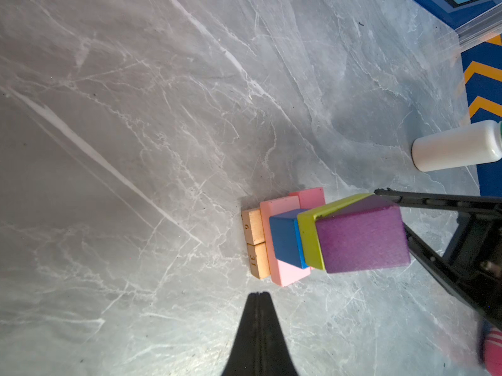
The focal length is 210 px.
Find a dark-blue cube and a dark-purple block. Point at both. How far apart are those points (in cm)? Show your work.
Dark-blue cube: pixel (282, 222), depth: about 14.3 cm
Dark-purple block: pixel (362, 231), depth: about 10.9 cm
Difference in the image plane: about 3.8 cm
Depth difference = 14.3 - 10.9 = 3.4 cm
Total distance = sqrt(difference in the image plane^2 + depth difference^2) = sqrt(3.8^2 + 3.4^2) = 5.1 cm
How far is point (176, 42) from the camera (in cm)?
16.2
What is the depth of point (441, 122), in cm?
39.1
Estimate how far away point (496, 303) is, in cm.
11.6
